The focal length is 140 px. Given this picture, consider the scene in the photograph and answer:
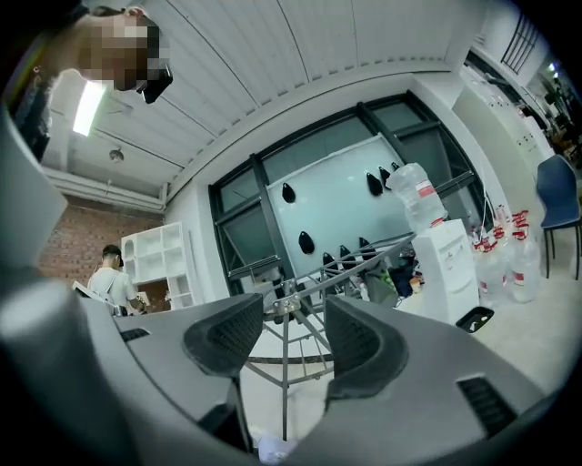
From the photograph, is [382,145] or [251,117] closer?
[382,145]

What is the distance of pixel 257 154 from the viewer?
1840mm

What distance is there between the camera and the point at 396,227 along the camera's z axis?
1.187 m

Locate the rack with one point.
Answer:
(364, 260)

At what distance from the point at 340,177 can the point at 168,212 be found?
9.612ft

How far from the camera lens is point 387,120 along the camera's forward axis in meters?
1.353

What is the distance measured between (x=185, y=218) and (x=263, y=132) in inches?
66.73

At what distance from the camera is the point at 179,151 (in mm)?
1521

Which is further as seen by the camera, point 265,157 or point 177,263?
point 265,157

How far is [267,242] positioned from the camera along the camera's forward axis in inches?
69.89

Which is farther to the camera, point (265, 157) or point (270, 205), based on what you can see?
point (265, 157)

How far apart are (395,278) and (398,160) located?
122.9cm

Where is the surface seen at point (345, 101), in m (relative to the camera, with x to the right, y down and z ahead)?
(0.684, -1.581, 1.342)

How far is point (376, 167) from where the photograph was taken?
1.314 m

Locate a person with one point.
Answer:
(113,282)

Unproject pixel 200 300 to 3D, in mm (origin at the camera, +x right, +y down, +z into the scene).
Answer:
(-1121, 932, 1397)

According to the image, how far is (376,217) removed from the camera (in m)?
1.268

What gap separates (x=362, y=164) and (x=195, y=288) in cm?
243.9

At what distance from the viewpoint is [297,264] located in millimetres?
1500
